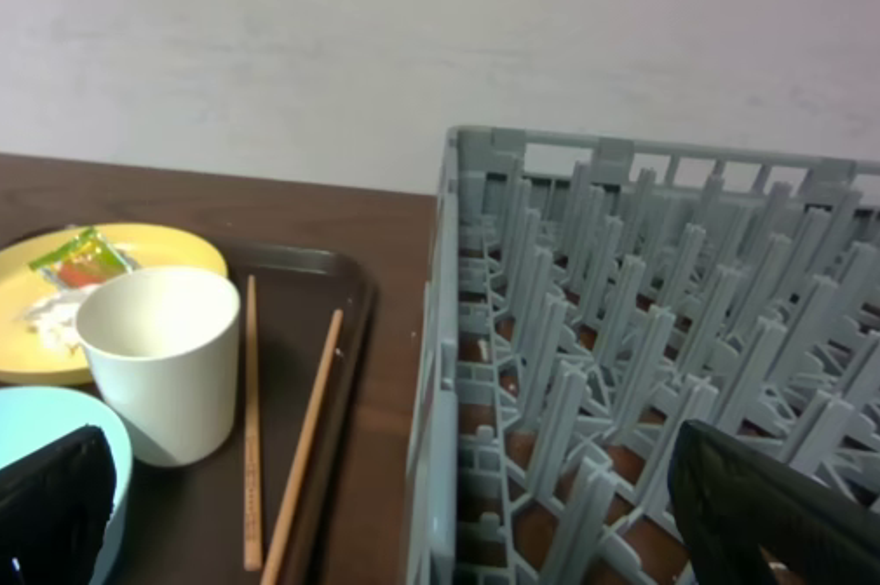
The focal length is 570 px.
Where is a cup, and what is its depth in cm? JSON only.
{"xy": [159, 316], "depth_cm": 30.8}
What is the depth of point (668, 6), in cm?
50.7
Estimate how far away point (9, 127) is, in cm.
64.5
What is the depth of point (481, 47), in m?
0.544
